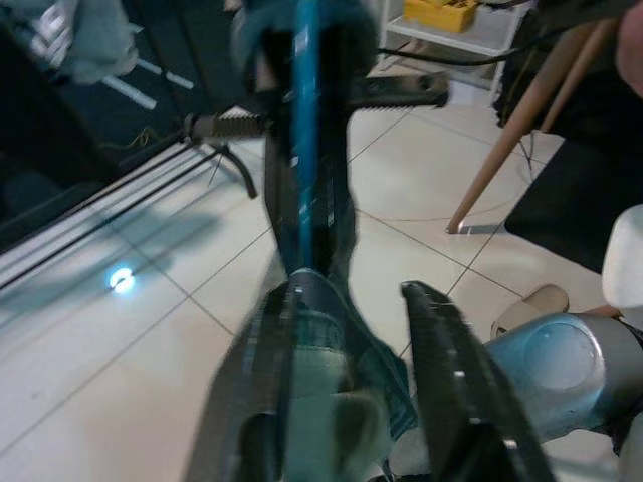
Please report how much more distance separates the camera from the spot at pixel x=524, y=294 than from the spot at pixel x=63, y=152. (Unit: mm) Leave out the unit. 205
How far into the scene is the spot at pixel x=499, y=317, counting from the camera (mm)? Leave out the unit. 1007
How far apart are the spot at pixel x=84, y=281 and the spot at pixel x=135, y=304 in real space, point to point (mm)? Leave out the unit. 165
